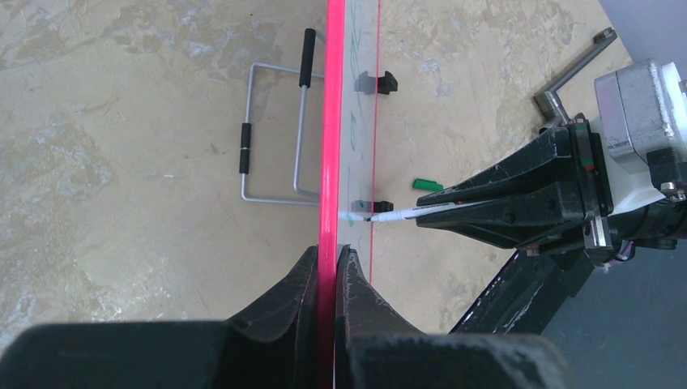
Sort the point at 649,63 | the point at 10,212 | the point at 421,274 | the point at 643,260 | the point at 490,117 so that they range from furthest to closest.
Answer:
the point at 643,260 → the point at 490,117 → the point at 421,274 → the point at 10,212 → the point at 649,63

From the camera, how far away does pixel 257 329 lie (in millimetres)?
68

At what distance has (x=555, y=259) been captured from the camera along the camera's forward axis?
516mm

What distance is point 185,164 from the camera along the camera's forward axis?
0.360 metres

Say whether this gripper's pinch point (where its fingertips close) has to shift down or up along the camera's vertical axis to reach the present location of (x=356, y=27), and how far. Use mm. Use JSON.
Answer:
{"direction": "up", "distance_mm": 97}

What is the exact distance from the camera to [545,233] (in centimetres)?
23.0

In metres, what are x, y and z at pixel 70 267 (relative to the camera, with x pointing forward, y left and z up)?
(0.326, 0.264, -0.067)

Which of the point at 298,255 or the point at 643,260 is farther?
the point at 643,260

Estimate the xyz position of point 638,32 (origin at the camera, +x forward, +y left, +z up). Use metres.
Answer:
(0.577, -0.485, 0.276)

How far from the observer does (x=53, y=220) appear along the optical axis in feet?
1.059

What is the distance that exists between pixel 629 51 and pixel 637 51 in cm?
1.1

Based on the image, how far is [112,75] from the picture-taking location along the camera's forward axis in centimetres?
34.0

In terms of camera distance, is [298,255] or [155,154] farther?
[298,255]

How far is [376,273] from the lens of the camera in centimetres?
43.1

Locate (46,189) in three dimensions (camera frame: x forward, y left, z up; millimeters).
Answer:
(321, 283, 8)

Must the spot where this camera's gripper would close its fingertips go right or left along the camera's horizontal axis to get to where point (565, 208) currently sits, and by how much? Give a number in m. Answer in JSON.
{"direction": "right", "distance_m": 0.133}

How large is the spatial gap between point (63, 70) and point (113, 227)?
156 millimetres

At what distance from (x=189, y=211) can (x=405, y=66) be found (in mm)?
314

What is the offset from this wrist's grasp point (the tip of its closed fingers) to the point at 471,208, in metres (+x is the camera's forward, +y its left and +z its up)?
(0.108, -0.099, 0.016)

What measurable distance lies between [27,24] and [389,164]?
0.386 m

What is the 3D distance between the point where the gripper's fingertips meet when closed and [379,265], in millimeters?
294

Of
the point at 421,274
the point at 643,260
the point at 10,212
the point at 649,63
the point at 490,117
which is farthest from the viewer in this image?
the point at 643,260

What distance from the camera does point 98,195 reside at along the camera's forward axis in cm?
33.4

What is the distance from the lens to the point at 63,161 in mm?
326

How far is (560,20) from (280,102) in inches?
18.42

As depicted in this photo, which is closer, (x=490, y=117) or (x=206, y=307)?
(x=206, y=307)

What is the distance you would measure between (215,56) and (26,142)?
19.2 centimetres
